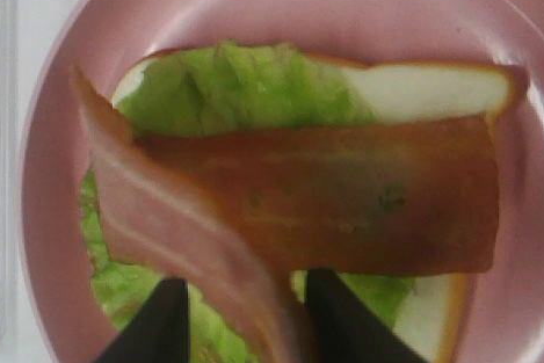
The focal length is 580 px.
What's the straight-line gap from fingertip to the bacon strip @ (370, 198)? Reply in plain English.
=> Distance from the fingertips to the bacon strip @ (370, 198): 5.6 centimetres.
